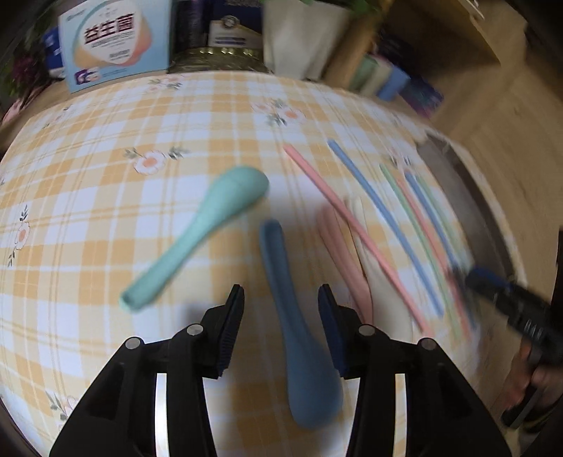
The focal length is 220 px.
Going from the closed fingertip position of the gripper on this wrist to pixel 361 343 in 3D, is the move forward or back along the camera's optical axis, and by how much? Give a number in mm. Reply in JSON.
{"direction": "back", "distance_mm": 58}

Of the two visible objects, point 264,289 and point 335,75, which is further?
point 335,75

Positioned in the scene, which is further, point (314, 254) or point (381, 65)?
point (381, 65)

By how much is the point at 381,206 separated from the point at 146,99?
32.0cm

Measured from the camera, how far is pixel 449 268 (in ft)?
0.634

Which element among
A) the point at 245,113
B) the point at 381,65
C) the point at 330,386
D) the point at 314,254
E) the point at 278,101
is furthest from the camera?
the point at 381,65

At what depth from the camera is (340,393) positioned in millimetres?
114

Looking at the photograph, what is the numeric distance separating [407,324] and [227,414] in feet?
0.467

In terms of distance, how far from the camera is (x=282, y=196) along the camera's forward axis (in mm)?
178

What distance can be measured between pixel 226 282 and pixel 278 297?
0.035m

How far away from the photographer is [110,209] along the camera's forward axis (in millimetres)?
134

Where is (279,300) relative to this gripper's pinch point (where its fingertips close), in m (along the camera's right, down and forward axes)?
(0.000, 0.009, 0.007)

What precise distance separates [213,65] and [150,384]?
50.5cm

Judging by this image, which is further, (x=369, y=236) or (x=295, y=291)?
(x=369, y=236)

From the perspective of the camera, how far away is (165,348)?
6.5 centimetres

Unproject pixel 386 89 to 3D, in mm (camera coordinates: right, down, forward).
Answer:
(279, -377, 420)

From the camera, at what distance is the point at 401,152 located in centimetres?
27.7

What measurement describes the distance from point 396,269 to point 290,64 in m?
0.396

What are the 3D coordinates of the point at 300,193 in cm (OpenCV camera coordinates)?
(1.8, -3.5, 18.4)

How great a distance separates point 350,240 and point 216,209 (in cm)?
10.9

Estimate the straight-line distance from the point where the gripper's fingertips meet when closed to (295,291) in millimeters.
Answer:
17

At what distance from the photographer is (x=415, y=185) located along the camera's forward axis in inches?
9.55

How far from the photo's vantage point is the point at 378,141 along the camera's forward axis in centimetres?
27.1

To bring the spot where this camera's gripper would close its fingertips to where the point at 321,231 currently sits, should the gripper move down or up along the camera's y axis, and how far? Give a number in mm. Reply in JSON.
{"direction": "up", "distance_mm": 37}

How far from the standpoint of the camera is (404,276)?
17.1 cm

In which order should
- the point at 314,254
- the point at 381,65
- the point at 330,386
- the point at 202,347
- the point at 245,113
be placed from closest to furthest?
1. the point at 202,347
2. the point at 330,386
3. the point at 314,254
4. the point at 245,113
5. the point at 381,65

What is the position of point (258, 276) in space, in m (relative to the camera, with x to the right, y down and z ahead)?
(-0.014, 0.028, 0.142)
